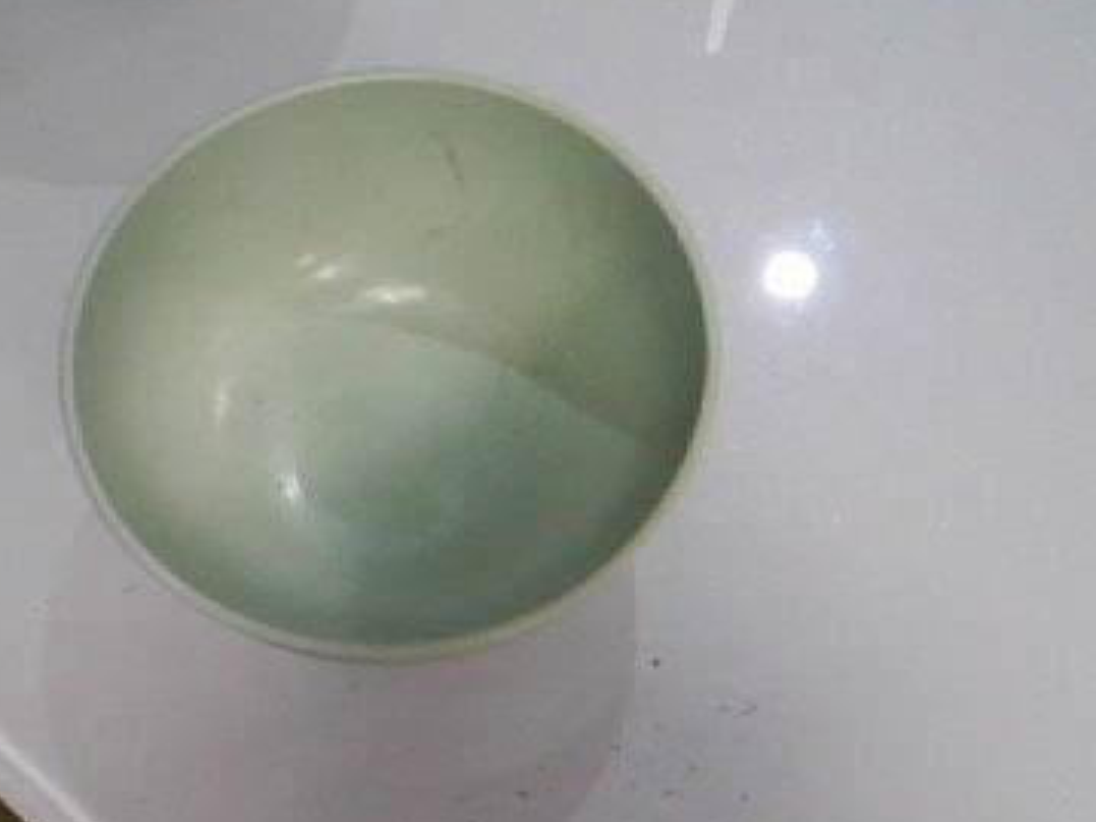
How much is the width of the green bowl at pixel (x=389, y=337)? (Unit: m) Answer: The breadth of the green bowl at pixel (x=389, y=337) is about 0.129 meters.
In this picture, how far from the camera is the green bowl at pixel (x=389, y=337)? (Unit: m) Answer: From the lens, the green bowl at pixel (x=389, y=337) is about 0.351 meters away.
